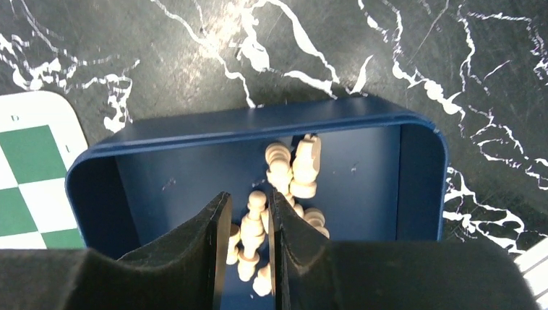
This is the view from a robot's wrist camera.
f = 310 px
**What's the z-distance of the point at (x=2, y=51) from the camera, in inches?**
7.0in

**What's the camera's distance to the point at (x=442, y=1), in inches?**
7.0in

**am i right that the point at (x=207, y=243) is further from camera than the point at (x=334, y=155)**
no

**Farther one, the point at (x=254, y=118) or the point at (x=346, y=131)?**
the point at (x=346, y=131)

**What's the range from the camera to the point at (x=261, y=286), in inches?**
8.3in

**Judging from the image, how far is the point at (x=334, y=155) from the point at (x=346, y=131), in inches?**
0.7in

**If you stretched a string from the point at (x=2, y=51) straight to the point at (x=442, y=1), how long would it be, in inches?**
10.0in

